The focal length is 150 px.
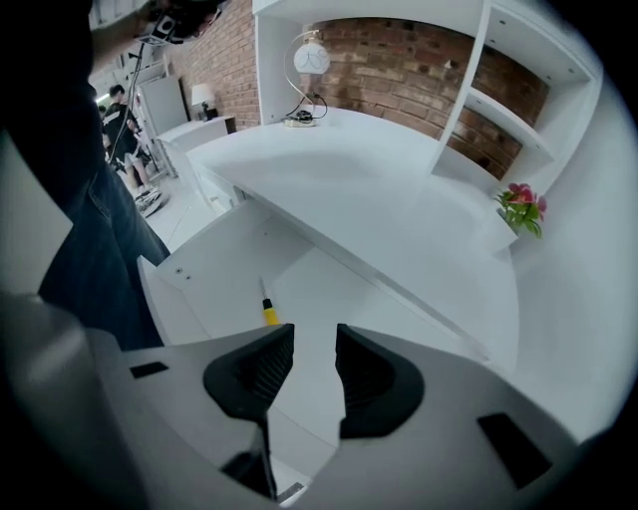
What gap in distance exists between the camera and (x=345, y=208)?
0.23m

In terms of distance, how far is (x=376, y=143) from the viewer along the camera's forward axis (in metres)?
0.47

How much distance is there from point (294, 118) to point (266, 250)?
615mm

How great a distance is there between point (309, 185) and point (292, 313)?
0.771 feet

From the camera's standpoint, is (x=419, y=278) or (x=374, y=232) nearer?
(x=419, y=278)

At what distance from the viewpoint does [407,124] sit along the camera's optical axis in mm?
474

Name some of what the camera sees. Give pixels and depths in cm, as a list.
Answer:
- screwdriver (266, 309): 25.8 cm
- open drawer (308, 274): 30.3 cm
- desk (350, 188): 26.4 cm

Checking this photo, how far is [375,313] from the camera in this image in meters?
0.26

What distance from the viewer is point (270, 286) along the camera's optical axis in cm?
28.7

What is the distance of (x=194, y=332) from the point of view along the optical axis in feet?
0.70

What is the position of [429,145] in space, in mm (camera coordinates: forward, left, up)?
(419, -412, 394)

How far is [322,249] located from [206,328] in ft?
0.95

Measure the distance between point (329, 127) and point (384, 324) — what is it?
2.462ft

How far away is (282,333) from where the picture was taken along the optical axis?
88 millimetres

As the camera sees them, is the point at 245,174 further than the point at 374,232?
Yes

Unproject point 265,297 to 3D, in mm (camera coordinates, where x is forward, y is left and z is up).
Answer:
(275, 104, -90)

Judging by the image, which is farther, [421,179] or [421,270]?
[421,179]

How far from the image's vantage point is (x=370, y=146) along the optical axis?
438 mm
